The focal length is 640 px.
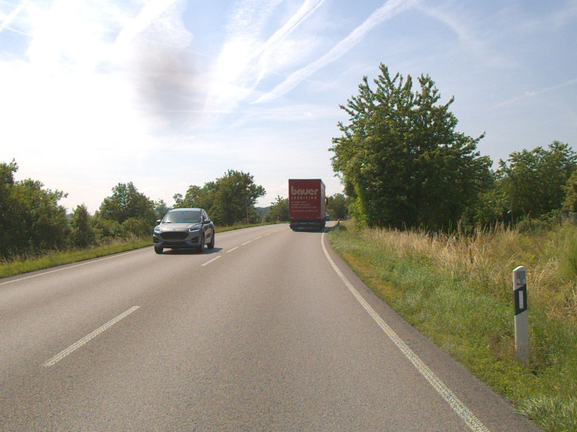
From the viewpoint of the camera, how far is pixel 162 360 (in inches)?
257

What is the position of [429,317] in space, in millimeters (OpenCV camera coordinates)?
(2020, 1396, 9133)

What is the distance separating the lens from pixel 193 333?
7.98 m

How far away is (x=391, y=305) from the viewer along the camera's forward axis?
34.6ft

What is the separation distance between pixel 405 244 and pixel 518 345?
44.4 ft

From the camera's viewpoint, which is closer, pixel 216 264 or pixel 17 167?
pixel 216 264

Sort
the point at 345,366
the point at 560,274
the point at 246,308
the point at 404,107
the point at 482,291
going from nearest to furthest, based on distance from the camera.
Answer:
1. the point at 345,366
2. the point at 246,308
3. the point at 560,274
4. the point at 482,291
5. the point at 404,107

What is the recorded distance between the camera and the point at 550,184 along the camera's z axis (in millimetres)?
56275

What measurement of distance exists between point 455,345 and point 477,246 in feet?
32.9

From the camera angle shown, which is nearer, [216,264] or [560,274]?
[560,274]

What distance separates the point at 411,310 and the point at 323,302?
1692 mm

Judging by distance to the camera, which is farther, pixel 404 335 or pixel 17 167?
pixel 17 167

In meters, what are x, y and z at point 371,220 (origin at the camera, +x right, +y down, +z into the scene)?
(4.58, 0.22, 35.30)

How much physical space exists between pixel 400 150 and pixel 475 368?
28.0 m

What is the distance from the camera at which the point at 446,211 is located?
1417 inches

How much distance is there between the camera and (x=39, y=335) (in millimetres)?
7799

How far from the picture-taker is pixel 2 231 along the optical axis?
84.2 ft

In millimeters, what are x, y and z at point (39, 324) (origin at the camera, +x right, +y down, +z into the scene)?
(-3348, 1398, 8548)

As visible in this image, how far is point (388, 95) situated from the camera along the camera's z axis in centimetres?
3572

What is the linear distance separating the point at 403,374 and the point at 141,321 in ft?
13.8

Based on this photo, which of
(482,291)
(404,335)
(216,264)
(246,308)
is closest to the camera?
(404,335)

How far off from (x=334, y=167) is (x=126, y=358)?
3793 centimetres

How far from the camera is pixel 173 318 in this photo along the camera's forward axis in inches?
355
